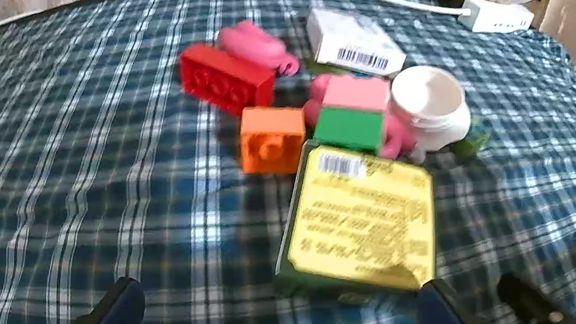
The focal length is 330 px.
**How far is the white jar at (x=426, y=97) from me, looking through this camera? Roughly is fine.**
Its depth is about 19 cm.

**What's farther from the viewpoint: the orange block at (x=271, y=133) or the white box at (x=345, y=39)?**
Probably the white box.

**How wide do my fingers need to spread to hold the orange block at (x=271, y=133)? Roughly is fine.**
The orange block at (x=271, y=133): about 3 cm.

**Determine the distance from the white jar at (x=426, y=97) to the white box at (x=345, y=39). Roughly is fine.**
7 cm

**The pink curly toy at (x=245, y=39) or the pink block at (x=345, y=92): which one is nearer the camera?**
It looks like the pink block is nearer.

